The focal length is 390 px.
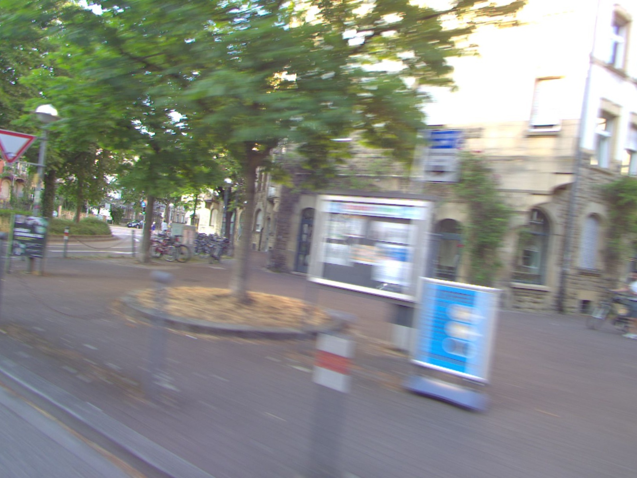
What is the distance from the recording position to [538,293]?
13.4m

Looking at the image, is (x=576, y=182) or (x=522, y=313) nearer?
(x=522, y=313)

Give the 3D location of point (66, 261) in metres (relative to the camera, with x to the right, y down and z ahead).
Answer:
(-7.55, 0.64, 11.75)

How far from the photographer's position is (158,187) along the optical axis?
1116 cm

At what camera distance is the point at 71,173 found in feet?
74.1

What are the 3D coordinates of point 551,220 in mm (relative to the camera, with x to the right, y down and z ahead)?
(8090, -602, 13676)

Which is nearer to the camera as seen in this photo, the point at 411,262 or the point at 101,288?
the point at 411,262

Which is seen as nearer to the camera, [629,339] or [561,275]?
[629,339]

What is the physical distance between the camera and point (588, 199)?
14420mm

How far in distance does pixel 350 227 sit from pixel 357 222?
0.33 feet

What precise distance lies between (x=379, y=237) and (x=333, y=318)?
9.81 feet

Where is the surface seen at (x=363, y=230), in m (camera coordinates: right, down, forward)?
(0.53, -0.10, 4.68)

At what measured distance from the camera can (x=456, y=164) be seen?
217 inches

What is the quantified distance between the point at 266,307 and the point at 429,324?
11.8 ft

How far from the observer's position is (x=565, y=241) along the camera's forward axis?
45.8 ft

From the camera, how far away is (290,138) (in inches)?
157

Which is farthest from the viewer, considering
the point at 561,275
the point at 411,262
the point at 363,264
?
the point at 561,275

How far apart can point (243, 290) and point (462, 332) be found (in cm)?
410

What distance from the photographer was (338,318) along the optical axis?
7166 millimetres

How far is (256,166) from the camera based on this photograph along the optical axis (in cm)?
711

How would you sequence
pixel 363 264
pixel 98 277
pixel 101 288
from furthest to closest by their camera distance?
pixel 98 277, pixel 101 288, pixel 363 264

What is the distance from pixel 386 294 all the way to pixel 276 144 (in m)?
2.00

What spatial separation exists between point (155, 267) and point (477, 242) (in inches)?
410
